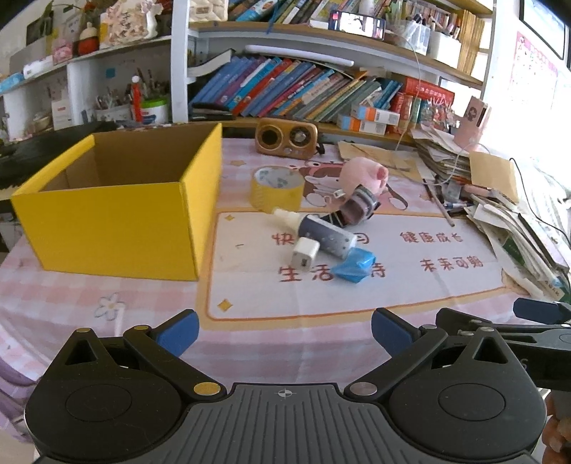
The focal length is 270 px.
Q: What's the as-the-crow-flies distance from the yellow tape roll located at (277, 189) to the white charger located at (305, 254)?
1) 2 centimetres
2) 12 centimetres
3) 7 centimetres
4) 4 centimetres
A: 2
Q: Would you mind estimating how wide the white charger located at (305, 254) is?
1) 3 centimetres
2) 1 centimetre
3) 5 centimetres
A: 1
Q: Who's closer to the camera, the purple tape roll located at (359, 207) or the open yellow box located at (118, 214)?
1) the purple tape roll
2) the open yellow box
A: 2
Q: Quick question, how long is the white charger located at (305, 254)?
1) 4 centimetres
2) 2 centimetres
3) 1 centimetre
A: 1
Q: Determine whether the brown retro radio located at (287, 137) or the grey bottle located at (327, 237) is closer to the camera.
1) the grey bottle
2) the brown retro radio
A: 1
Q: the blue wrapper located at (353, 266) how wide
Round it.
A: 3 centimetres
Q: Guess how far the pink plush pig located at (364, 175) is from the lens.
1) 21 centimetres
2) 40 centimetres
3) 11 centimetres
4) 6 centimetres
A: 2
